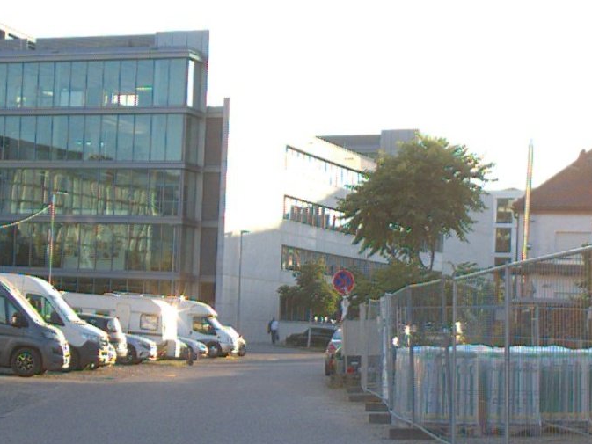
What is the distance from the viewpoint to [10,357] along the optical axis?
36276 millimetres

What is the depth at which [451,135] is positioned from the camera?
3891 cm

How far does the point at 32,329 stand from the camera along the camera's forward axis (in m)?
36.3

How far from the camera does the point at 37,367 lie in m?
36.2

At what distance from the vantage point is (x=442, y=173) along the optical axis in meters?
37.7

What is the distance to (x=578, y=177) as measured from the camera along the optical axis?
57361 millimetres

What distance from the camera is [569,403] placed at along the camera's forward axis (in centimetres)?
2083

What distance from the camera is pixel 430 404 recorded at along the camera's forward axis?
19.7 metres

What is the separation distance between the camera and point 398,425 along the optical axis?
21658mm
